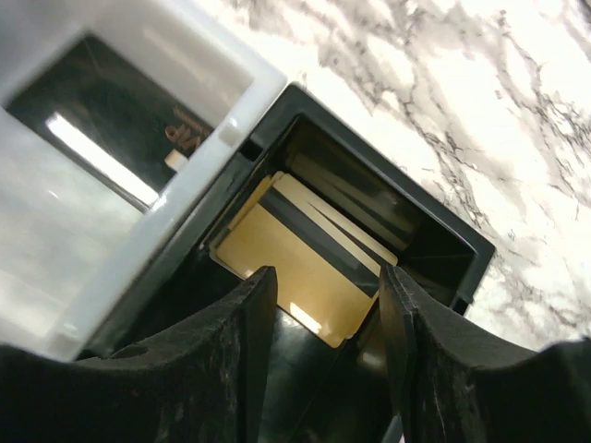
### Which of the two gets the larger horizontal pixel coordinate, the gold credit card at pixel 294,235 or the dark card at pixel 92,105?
The gold credit card

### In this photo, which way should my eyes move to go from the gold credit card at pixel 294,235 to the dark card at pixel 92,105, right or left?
Left

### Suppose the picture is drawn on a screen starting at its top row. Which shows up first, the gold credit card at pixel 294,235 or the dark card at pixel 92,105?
The dark card

